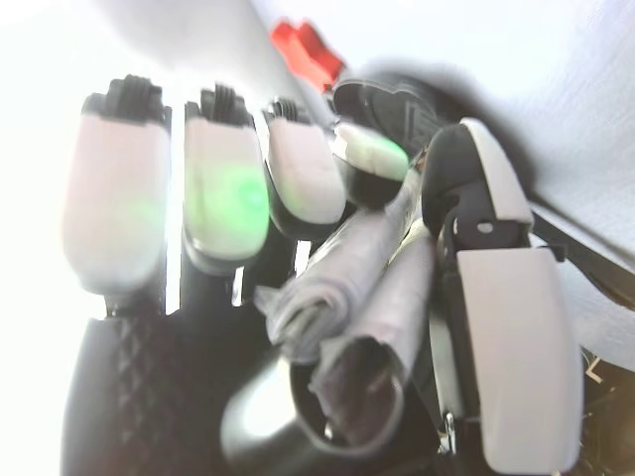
Work out how far the spot at pixel x=242, y=51 is from the camera's viewpoint. Use inches. 11
Kindly provide the distance between the spot at pixel x=330, y=73 and the spot at pixel x=540, y=232. Use inches. 8
What's the distance to the spot at pixel x=540, y=232 from the camera position (inches)? 9
Distance from camera: which is greater, the spot at pixel x=311, y=62 or the spot at pixel x=582, y=158? spot at pixel x=311, y=62
I'd like to know which is nearer the camera: the spot at pixel x=619, y=288 or the spot at pixel x=372, y=28. spot at pixel x=372, y=28
